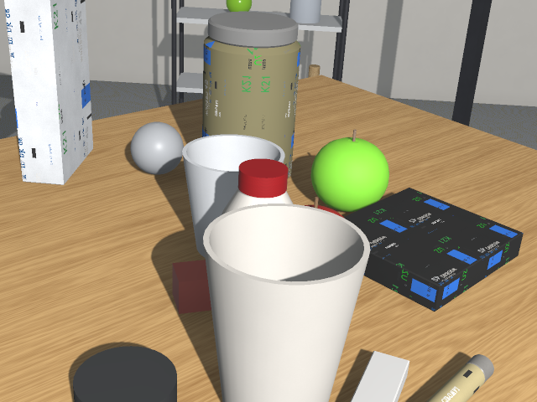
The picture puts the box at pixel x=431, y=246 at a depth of 54.0 cm.
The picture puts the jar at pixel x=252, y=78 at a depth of 60.9 cm.
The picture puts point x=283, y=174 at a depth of 43.3 cm.
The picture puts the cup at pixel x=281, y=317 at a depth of 33.9 cm.
